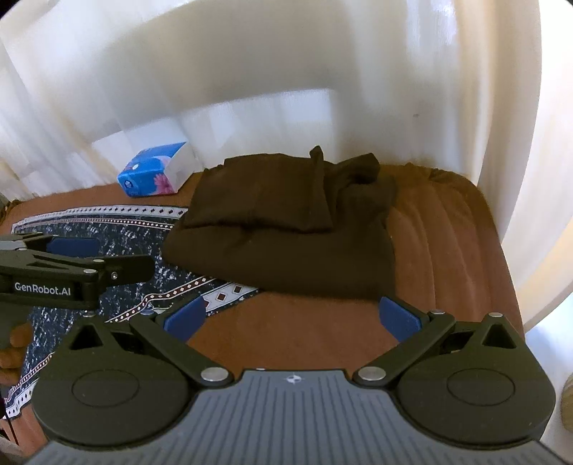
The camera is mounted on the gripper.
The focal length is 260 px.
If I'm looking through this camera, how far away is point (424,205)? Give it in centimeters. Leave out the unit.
28.2
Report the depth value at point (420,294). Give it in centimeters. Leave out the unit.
21.4
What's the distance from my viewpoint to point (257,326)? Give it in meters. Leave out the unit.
0.226
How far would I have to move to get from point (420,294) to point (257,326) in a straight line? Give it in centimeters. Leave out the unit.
15.1
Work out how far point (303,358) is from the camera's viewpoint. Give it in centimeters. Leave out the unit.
19.9
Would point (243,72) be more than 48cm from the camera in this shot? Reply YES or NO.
NO.
